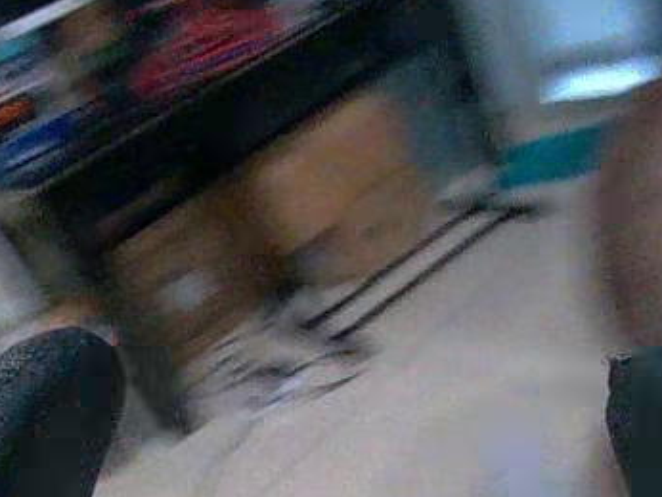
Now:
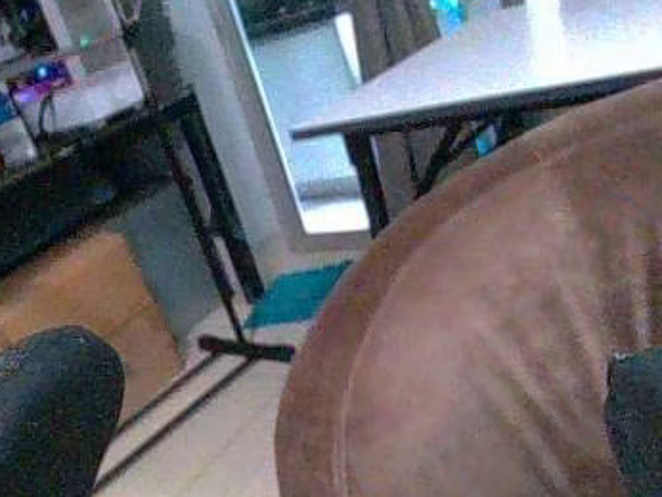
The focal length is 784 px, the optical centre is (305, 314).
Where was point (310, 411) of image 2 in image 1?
[620, 187]
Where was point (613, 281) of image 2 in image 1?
out of view
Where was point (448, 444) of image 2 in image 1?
out of view
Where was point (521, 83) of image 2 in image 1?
out of view
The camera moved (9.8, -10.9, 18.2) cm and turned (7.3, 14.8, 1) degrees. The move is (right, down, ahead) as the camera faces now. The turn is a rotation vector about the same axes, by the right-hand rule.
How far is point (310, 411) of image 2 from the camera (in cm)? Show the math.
Match in image 1: (620, 187)
Lens distortion: small
Without the rotation = (620, 187) rotated by (-7.3, -14.8, -1) degrees = (399, 290)
Shift in y = 290 - 411 = -121 px
Pixels from centre = 290 - 314 = -24 px
Depth = (focal length * move down - pixels from centre * move ahead) / shift = (784 * (-10.9) - (-24) * 18.2) / (-121) = (-8545.6 - (-436.8)) / (-121) = -8108.8 / (-121) = 67.0 cm
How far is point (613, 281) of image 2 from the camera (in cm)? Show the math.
Match in image 1: out of view, so can't triangulate
Estimated depth ~ 67.9 cm
